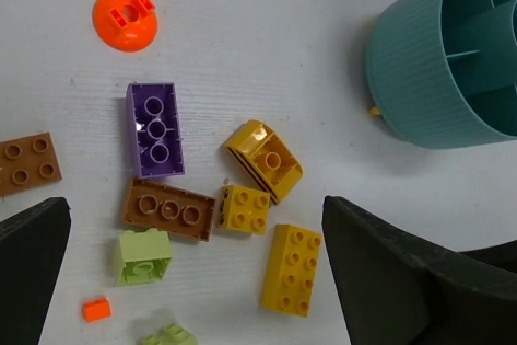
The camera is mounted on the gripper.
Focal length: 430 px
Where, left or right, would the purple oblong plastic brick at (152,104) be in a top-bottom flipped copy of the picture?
left
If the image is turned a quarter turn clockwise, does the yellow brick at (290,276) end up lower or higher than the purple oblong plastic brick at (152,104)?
lower
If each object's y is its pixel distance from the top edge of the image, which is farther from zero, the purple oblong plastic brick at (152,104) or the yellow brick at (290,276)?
the yellow brick
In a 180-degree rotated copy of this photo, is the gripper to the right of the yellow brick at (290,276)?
yes
